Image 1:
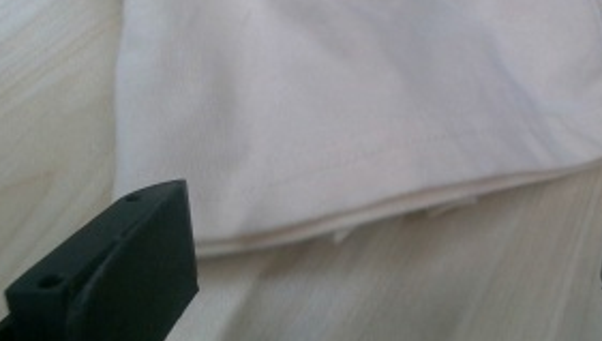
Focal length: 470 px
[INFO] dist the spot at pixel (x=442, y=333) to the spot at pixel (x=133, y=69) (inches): 5.1
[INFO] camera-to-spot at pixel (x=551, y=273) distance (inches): 5.1
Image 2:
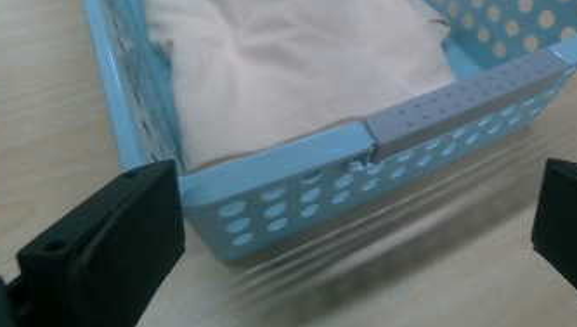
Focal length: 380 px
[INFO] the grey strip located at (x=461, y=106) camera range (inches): 4.5
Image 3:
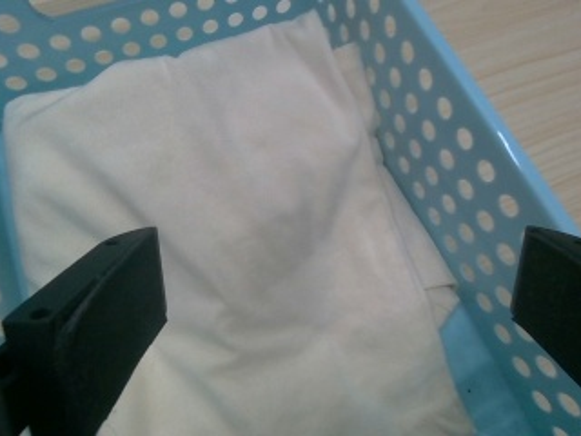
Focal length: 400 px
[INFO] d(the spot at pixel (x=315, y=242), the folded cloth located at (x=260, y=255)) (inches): 1.1
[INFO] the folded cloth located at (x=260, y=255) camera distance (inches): 6.5
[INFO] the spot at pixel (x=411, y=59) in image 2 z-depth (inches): 8.9
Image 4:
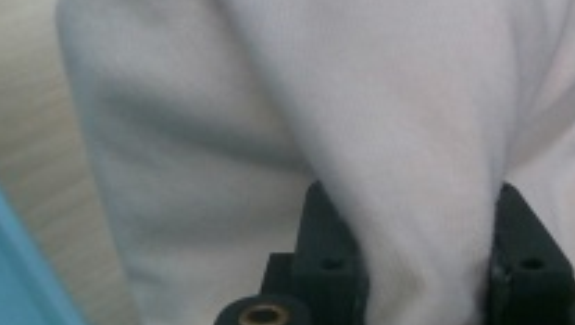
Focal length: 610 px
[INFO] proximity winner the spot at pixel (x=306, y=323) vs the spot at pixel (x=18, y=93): spot at pixel (x=306, y=323)
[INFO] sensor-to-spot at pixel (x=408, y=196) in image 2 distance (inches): 7.5
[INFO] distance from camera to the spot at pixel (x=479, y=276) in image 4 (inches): 3.3
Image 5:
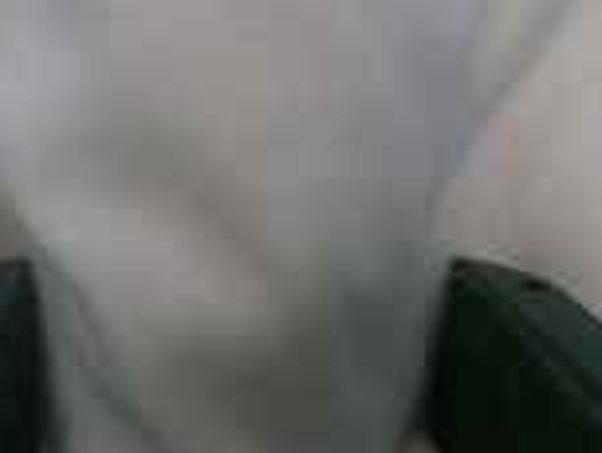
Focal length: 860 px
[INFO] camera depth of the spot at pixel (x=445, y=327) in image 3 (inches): 7.5
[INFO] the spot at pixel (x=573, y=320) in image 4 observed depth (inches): 2.7
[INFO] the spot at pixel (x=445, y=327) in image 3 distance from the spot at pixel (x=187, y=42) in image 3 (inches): 8.2
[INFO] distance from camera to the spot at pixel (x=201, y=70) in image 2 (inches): 8.3
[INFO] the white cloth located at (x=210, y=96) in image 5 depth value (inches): 3.4
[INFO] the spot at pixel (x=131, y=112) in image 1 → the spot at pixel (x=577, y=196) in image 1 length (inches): 5.8
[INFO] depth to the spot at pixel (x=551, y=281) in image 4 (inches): 2.9
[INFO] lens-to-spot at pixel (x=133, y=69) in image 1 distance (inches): 6.4
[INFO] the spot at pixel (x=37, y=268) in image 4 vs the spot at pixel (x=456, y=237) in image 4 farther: spot at pixel (x=37, y=268) in image 4
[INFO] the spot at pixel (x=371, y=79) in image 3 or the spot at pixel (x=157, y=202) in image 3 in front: spot at pixel (x=157, y=202) in image 3
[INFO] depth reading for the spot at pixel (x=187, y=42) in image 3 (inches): 8.9
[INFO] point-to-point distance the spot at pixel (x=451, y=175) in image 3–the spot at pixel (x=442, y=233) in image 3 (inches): 1.3
